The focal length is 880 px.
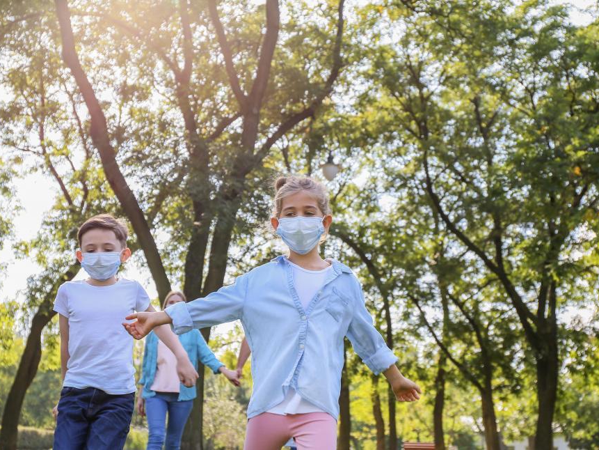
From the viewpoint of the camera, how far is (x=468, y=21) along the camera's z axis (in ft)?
70.4

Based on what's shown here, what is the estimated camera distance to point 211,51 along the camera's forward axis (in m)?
21.0

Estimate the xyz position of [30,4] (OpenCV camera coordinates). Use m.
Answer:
(-5.13, -4.20, 16.81)

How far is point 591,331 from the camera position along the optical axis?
82.9 feet

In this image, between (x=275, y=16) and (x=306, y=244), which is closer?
(x=306, y=244)

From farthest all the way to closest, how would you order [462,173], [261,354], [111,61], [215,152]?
[462,173] > [111,61] > [215,152] > [261,354]

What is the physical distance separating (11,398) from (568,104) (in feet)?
55.3

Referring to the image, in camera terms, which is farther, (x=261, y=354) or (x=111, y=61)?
(x=111, y=61)

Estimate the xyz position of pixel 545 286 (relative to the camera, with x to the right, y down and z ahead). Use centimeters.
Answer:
(680, 171, 2445)

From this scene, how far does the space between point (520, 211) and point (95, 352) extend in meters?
19.3

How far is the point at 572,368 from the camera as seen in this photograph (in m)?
24.9

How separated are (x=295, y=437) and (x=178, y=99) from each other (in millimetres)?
17487

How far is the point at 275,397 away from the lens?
12.2ft

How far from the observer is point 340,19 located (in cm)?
2055

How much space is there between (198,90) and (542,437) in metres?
12.9

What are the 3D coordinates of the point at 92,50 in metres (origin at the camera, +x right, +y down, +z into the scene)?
(-4.89, -4.11, 20.78)

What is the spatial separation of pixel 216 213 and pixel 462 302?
45.9ft

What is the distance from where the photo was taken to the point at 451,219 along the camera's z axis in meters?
26.6

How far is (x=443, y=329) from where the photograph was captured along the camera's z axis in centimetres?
2786

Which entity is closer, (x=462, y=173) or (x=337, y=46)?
(x=337, y=46)

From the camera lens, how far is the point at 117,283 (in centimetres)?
555

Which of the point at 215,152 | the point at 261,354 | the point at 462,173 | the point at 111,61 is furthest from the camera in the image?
the point at 462,173

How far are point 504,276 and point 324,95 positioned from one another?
8.46 metres
